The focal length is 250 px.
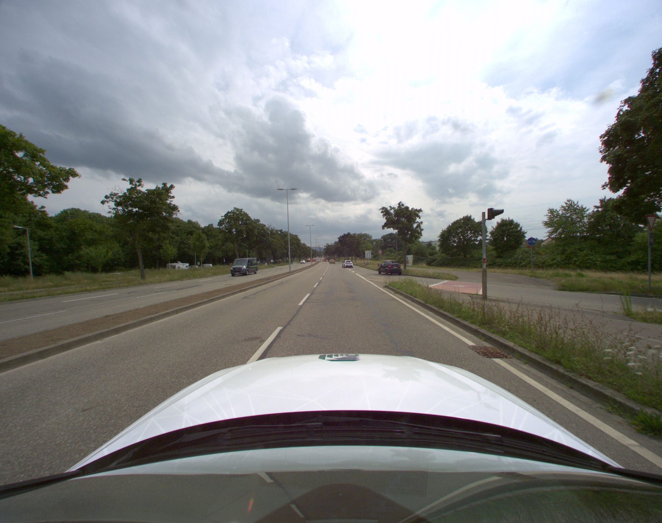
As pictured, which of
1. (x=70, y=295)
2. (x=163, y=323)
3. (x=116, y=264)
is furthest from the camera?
(x=116, y=264)

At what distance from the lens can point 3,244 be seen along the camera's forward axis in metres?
26.2

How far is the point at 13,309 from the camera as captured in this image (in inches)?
413

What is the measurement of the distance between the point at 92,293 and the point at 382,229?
27.4 m

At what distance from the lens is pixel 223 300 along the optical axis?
9970 mm

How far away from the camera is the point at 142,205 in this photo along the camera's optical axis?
885 inches

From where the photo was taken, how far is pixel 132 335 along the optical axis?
5254 mm

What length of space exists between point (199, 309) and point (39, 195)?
15836 millimetres

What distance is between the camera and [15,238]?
3091cm

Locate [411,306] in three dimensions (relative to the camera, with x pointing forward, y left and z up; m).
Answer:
(8.09, -2.47, -1.50)

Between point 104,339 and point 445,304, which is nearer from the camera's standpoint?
point 104,339

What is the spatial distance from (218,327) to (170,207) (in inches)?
876

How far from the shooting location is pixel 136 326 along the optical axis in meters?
5.84

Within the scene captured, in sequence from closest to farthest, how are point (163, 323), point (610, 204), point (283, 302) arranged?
1. point (163, 323)
2. point (283, 302)
3. point (610, 204)

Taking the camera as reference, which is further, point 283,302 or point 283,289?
point 283,289

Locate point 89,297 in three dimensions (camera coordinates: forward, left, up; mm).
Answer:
(13880, 13826, -2079)

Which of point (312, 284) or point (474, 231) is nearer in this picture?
point (312, 284)

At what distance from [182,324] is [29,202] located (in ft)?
60.5

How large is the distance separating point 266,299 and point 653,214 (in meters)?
18.6

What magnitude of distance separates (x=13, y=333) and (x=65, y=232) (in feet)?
145

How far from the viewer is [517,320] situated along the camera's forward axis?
4.47m

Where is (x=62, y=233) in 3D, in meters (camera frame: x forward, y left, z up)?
(35.66, 39.37, 3.85)

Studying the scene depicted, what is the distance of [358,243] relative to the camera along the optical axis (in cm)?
6509
